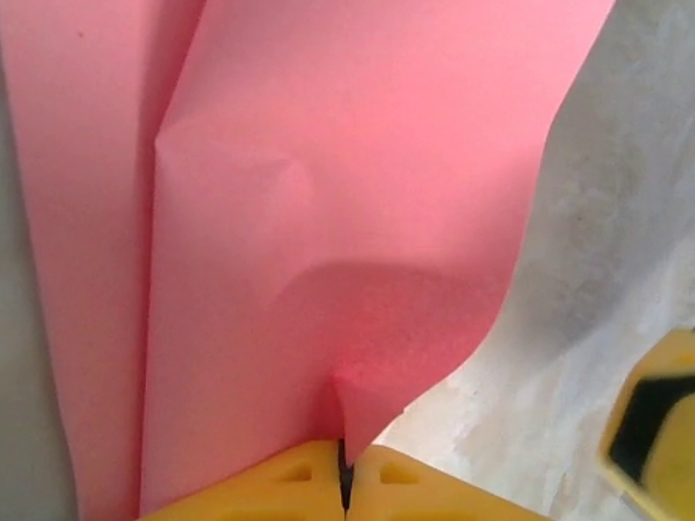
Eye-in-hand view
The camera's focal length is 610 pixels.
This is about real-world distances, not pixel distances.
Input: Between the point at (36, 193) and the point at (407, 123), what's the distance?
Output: Around 4.8 cm.
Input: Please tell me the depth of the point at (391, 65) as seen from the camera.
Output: Around 8.0 cm.
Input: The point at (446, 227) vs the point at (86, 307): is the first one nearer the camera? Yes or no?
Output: No.
